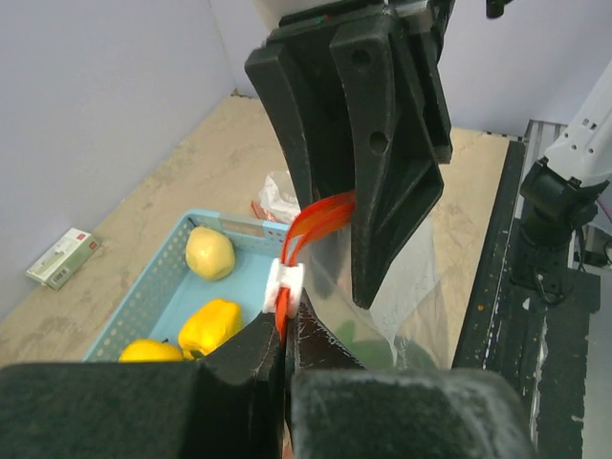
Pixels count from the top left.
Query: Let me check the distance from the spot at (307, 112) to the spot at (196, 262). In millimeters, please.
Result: 455 mm
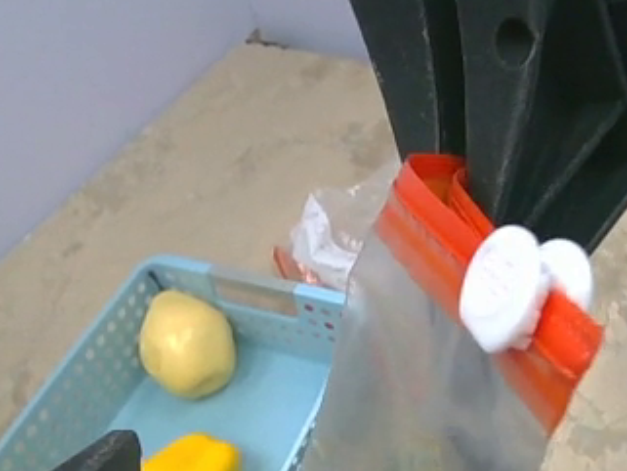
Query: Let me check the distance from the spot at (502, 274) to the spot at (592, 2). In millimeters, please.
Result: 99 mm
